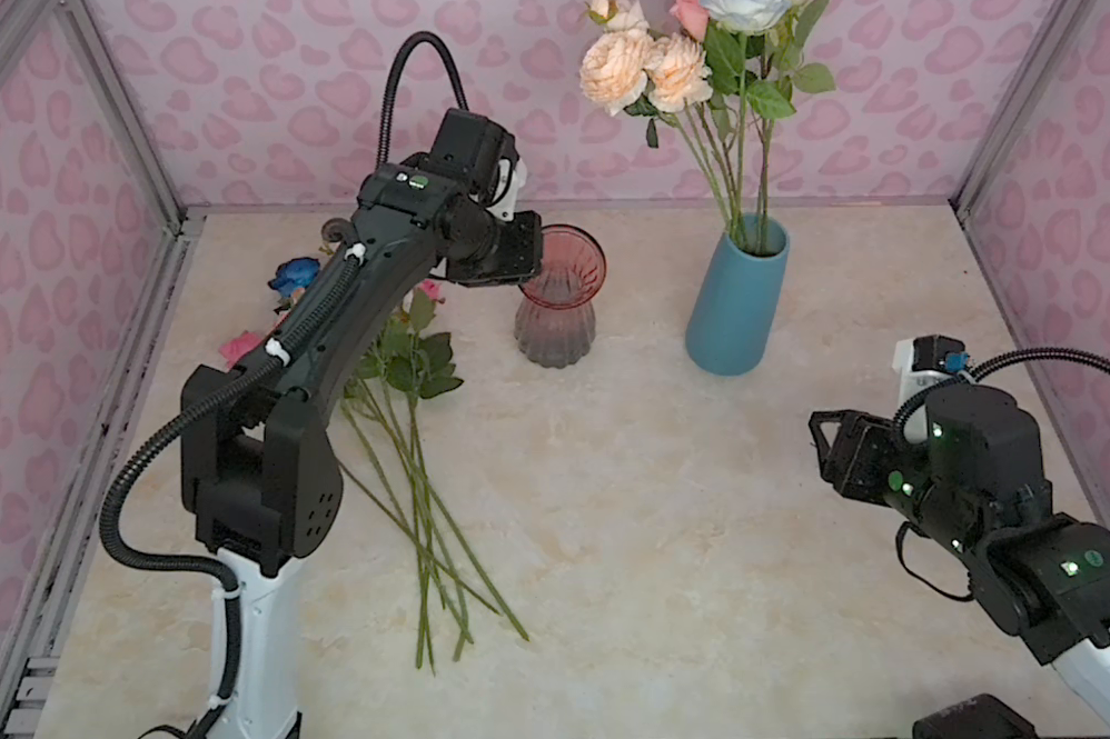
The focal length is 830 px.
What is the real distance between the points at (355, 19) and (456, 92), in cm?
29.3
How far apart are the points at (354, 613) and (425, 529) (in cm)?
11.1
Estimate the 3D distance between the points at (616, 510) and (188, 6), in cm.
79.1
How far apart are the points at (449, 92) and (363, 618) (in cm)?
54.7
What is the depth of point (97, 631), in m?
0.853
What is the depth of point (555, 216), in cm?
123.0
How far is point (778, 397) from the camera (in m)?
1.037
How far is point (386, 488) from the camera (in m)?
0.936
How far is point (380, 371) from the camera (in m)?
1.025
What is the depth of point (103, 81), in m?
1.064
